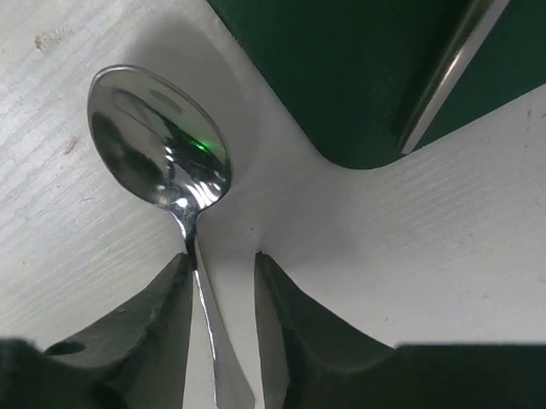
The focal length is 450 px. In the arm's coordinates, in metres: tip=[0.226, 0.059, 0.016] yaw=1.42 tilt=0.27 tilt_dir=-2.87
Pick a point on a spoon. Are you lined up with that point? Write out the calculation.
Spoon: at (156, 137)
Where the gripper would land: (224, 254)
Gap right in the image ~ -0.016 m
Gap up in the image ~ 0.049 m
Image right, in the arm's axes = (cos(yaw), sin(yaw)) = (cos(1.42), sin(1.42)) = (0.150, 0.989)
Image up, in the arm's axes = (-sin(yaw), cos(yaw)) = (-0.989, 0.150)
Move = gap right * image right + gap up * image up = -0.016 * (0.150, 0.989) + 0.049 * (-0.989, 0.150) = (-0.051, -0.008) m
New position = tip + move = (0.226, 0.059) + (-0.051, -0.008) = (0.175, 0.051) m
Length of the move = sqrt((-0.051)**2 + (-0.008)**2) = 0.052 m
Lined up (within 0.02 m)? 0.052 >= 0.02, so no
